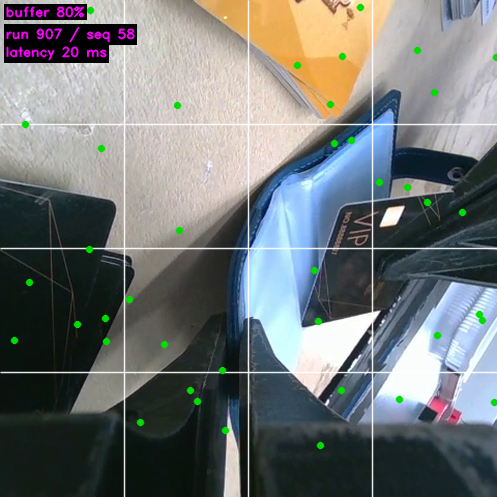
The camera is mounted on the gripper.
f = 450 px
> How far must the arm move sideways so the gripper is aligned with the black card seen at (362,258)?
Right by 5.5 centimeters.
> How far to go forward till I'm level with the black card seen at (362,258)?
Roughly 5.3 centimeters.
